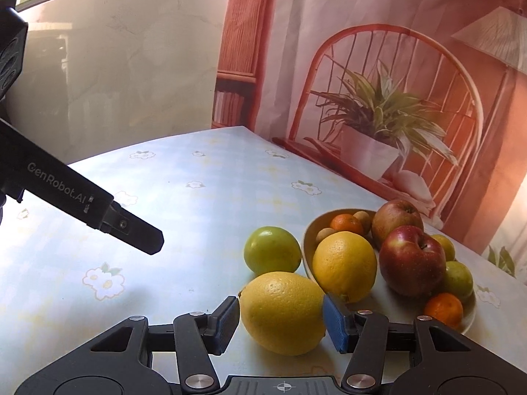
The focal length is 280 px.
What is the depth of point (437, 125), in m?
0.425
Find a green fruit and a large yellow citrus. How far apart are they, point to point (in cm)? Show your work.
Green fruit: pixel (272, 249), depth ≈ 22.4 cm
Large yellow citrus: pixel (345, 261), depth ≈ 20.7 cm
Difference across the image ≈ 5.7 cm
Depth difference = 22.4 − 20.7 = 1.7 cm
Total distance = √(difference across the image² + depth difference²) = √(5.7² + 1.7²) = 5.9 cm
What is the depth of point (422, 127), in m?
0.446
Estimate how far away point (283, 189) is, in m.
0.390
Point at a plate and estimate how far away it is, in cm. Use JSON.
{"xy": [400, 309], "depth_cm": 23.6}
